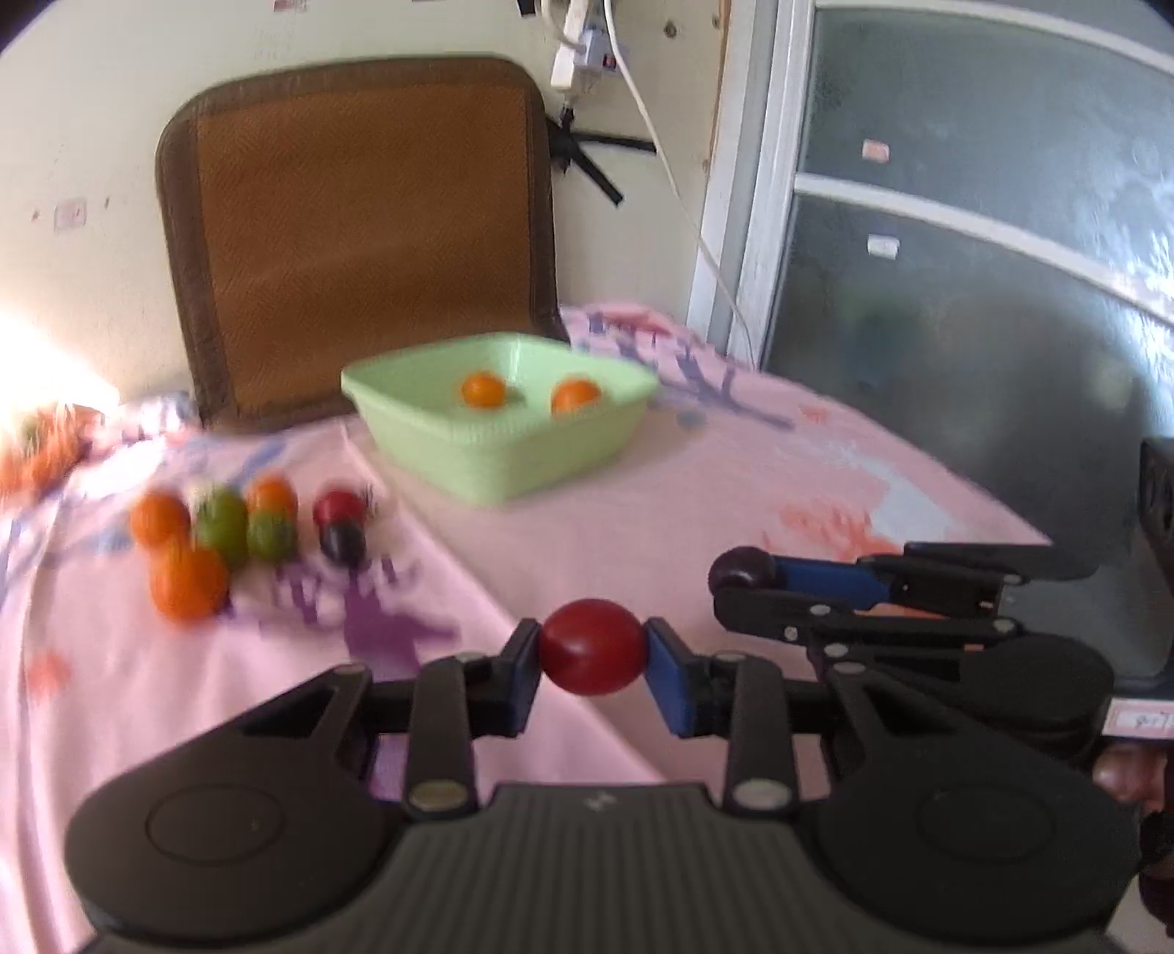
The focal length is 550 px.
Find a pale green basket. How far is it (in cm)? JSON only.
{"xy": [486, 459], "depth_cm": 26.9}
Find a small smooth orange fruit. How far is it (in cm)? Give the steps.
Pixel: (483, 389)
Opposite edges: (461, 390), (506, 390)
Size in pixels = 506 - 461 = 45 px
Actual size ≈ 3.5 cm
Distance from the camera = focal length · actual size / size in pixels = 550 · 3.5 / 45 = 42.8 cm
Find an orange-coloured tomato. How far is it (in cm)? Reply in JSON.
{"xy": [189, 574], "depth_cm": 18.4}
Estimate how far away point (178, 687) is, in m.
0.160
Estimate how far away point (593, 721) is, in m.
0.183
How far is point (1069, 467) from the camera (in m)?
0.408
